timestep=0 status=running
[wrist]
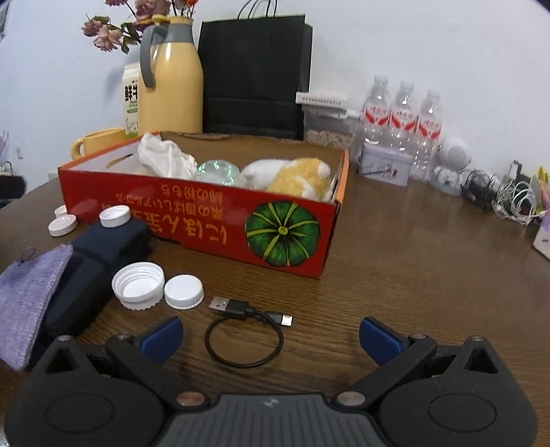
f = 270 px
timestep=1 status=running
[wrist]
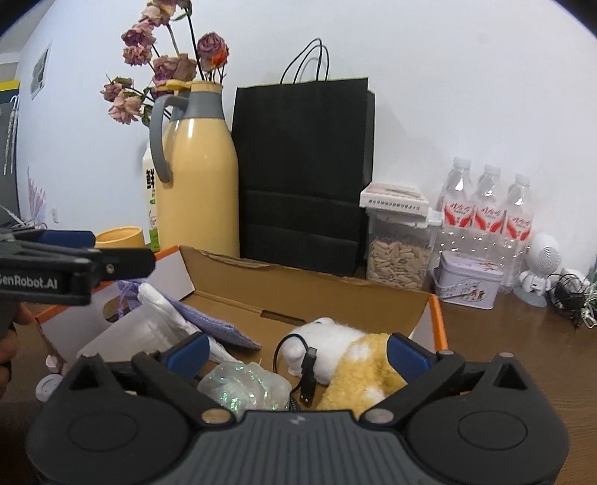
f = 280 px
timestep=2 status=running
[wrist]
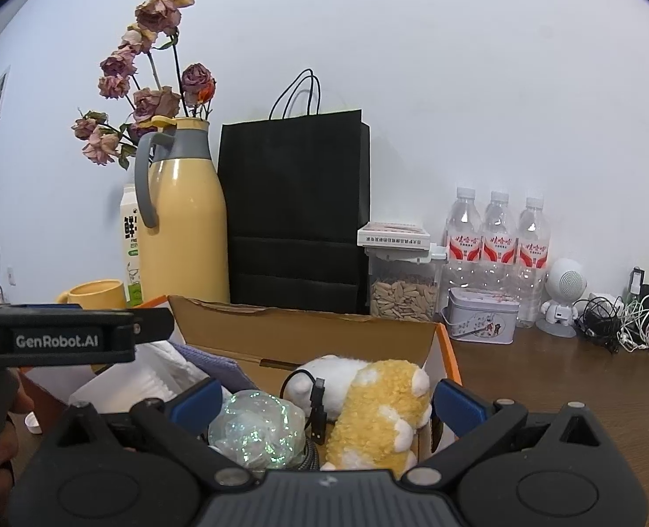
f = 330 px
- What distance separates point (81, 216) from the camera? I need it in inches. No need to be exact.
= 31
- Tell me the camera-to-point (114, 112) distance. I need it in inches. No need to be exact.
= 27
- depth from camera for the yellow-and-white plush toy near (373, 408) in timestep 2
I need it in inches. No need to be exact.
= 7
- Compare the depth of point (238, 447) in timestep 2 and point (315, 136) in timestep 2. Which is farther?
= point (315, 136) in timestep 2
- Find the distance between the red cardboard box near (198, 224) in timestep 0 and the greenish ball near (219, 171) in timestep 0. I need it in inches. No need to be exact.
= 3
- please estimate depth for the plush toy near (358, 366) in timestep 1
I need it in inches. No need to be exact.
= 7
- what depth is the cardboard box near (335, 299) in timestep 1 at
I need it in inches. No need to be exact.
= 12
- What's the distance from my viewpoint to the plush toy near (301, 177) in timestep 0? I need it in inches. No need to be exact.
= 11
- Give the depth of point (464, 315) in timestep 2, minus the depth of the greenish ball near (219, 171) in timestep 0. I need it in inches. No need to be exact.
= 6
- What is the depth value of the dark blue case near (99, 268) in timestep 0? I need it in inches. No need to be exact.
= 7
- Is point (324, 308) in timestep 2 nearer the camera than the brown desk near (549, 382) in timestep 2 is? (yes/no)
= no
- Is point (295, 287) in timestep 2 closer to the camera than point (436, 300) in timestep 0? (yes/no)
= no
